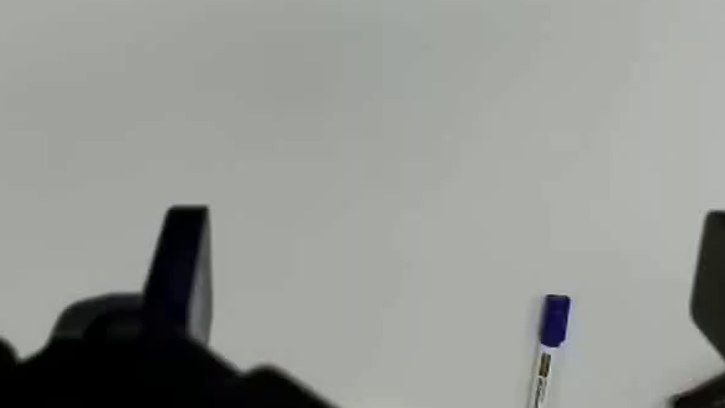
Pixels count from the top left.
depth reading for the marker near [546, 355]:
728 mm
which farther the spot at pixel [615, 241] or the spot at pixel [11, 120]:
The spot at pixel [615, 241]
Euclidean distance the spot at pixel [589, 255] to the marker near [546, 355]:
86 mm
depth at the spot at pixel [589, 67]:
660 mm
